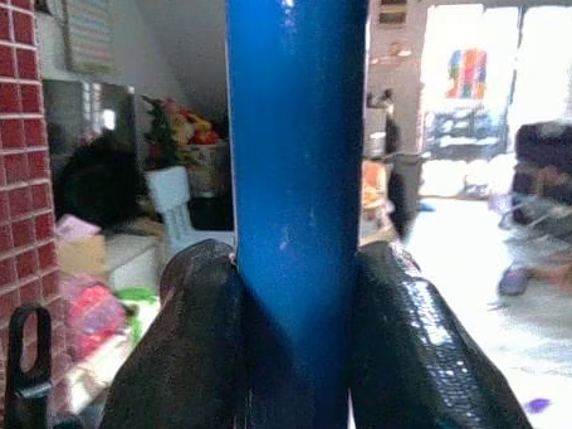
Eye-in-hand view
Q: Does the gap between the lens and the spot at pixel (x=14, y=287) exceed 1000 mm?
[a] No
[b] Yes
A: [a]
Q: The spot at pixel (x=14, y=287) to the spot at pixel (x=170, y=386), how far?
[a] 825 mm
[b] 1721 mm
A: [a]
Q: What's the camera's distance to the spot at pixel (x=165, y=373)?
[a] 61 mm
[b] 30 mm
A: [a]
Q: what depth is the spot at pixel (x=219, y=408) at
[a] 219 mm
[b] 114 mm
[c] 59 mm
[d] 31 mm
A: [c]
